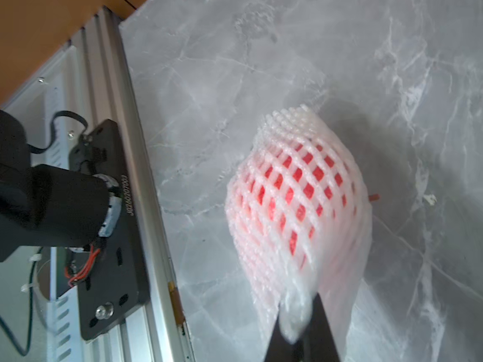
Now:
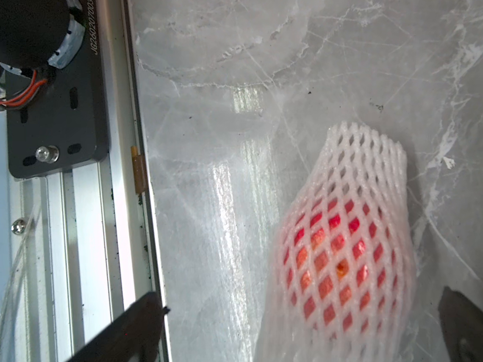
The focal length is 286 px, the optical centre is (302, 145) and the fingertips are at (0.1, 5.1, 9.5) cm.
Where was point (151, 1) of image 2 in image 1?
[163, 159]
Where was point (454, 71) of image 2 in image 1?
[404, 115]
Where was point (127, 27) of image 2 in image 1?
[152, 185]
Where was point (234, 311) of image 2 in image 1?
out of view
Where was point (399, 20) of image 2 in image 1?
[344, 95]
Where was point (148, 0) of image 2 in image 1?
[162, 159]
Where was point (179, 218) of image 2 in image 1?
[210, 338]
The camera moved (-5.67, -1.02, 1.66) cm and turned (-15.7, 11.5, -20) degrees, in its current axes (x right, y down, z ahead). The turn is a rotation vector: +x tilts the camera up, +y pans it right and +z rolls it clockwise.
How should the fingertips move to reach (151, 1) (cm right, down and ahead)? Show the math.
Match in image 1: (163, 159)
Lens distortion: small
Corrected for the turn = (163, 159) rotated by (15.7, -11.5, 20) degrees = (93, 7)
Parallax in x = 93 - 151 = -58 px
Pixels from centre = 93 - 302 = -209 px
Depth = (focal length * move right - pixels from centre * move ahead) / parallax = (286 * (-5.67) - (-209) * 1.66) / (-58) = (-1621.62 - (-346.94)) / (-58) = -1274.68 / (-58) = 22.0 cm
Right of the camera ≈ -11.7 cm
Down from the camera ≈ -10.3 cm
Offset = (right, down, depth) - fingertips = (-11.7, -10.3, 22.0) - (0.1, 5.1, 9.5) = (-11.8, -15.4, 12.5) cm
Would the fingertips close on that exact spot? no
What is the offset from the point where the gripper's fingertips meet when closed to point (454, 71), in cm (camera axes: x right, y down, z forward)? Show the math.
Match in image 1: (404, 115)
Lens distortion: small
Corrected for the turn = (404, 115) rotated by (15.7, -11.5, 20) degrees = (365, 65)
Parallax in x = 365 - 454 = -89 px
Pixels from centre = 365 - 302 = 63 px
Depth = (focal length * move right - pixels from centre * move ahead) / parallax = (286 * (-5.67) - 63 * 1.66) / (-89) = (-1621.62 - 104.58) / (-89) = -1726.2 / (-89) = 19.4 cm
Right of the camera ≈ 10.4 cm
Down from the camera ≈ -4.7 cm
Offset = (right, down, depth) - fingertips = (10.4, -4.7, 19.4) - (0.1, 5.1, 9.5) = (10.3, -9.8, 9.9) cm
Would the fingertips close on that exact spot? no
